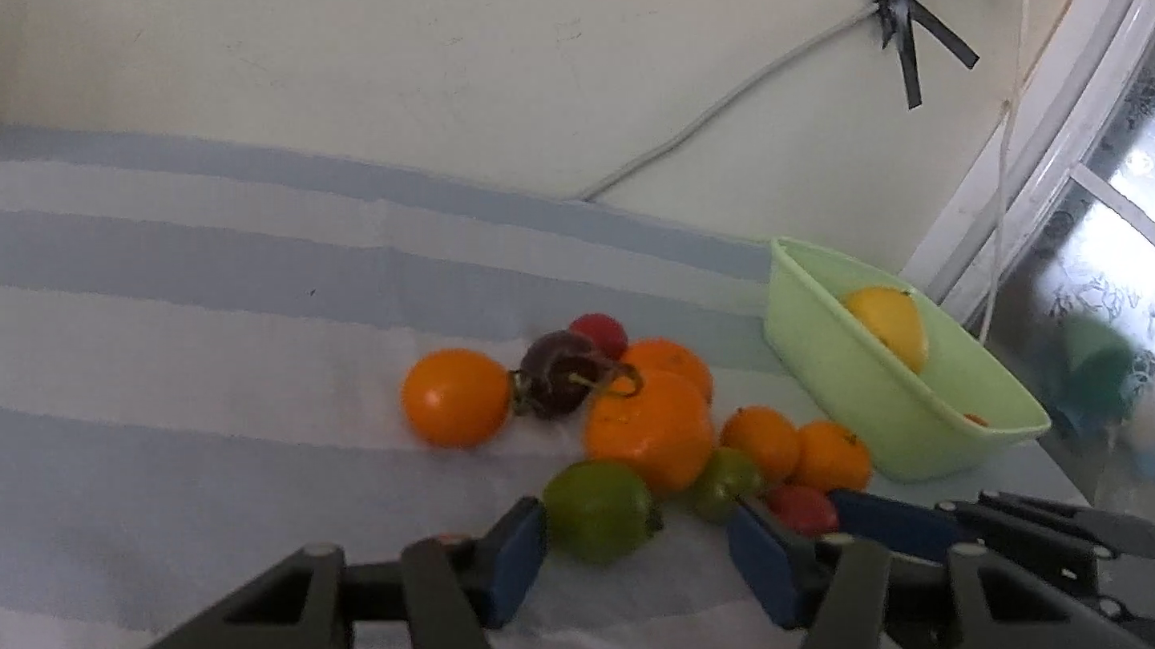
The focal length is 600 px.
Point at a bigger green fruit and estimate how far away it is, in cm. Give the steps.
Pixel: (599, 522)
Edge pixels: (570, 466), (622, 557)
Apparent span = √((622 − 570)² + (557 − 466)²) = 105 px
Actual span ≈ 2.8 cm
Distance = focal length × actual span ÷ apparent span = 600 × 2.8 ÷ 105 = 16.0 cm
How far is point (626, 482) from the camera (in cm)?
15.9
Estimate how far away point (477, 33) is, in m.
0.307
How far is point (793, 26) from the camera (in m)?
0.385
